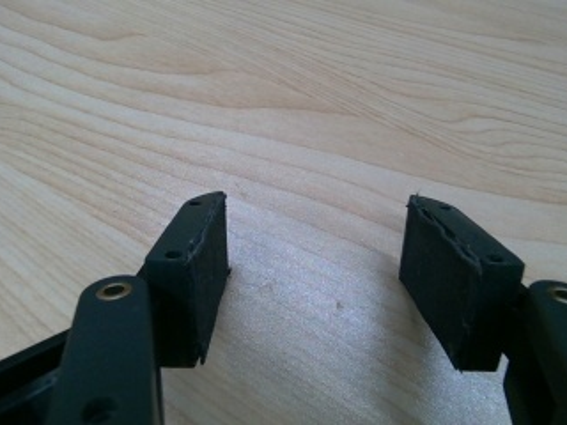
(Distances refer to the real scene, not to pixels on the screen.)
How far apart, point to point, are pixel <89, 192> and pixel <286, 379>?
Around 8.4 cm
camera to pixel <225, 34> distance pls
Around 17.9 cm
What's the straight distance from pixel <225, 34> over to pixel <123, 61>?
Around 4.8 cm
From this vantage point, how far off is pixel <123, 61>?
Around 16.5 cm
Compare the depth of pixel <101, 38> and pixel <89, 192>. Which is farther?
Pixel <101, 38>
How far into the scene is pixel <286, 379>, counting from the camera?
Around 9.1 cm
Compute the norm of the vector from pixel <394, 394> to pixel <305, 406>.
Around 2.1 cm
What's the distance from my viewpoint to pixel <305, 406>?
Around 8.8 cm
